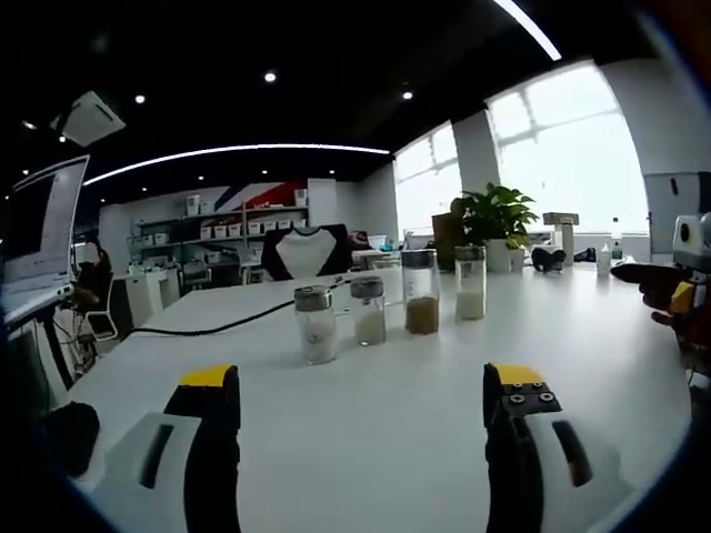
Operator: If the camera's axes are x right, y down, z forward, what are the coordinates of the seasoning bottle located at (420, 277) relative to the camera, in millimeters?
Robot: (79, 16, 316)
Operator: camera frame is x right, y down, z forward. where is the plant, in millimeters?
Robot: (534, -206, 806)
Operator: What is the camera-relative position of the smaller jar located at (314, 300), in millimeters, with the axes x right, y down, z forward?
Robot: (-53, 38, 251)
